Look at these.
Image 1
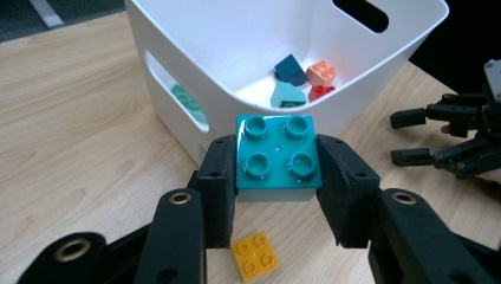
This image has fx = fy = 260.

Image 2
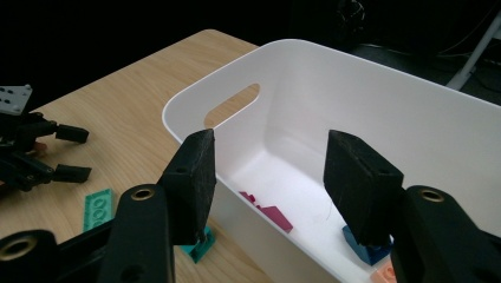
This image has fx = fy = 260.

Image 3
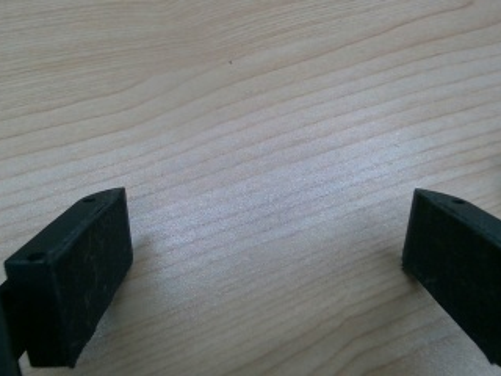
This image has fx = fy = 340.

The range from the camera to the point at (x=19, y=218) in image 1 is 0.215 meters.
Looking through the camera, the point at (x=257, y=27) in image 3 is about 0.151 meters away.
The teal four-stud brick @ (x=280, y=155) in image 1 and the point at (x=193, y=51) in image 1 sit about 0.233 meters from each other.
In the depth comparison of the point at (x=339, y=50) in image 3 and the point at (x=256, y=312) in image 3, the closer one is the point at (x=256, y=312) in image 3.
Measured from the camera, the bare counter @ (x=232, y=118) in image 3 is 0.126 meters away.
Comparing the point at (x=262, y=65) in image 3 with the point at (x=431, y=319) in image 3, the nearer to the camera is the point at (x=431, y=319) in image 3.
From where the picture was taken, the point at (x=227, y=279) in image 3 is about 0.098 meters away.
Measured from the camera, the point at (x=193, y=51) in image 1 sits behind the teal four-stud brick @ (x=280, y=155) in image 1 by 0.191 meters.
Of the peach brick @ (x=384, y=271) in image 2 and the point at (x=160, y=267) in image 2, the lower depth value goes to the point at (x=160, y=267) in image 2.
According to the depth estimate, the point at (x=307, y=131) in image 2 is 0.346 meters from the camera.
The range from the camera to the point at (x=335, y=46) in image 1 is 0.351 meters.
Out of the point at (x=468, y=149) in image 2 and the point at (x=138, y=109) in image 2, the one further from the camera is the point at (x=138, y=109) in image 2.
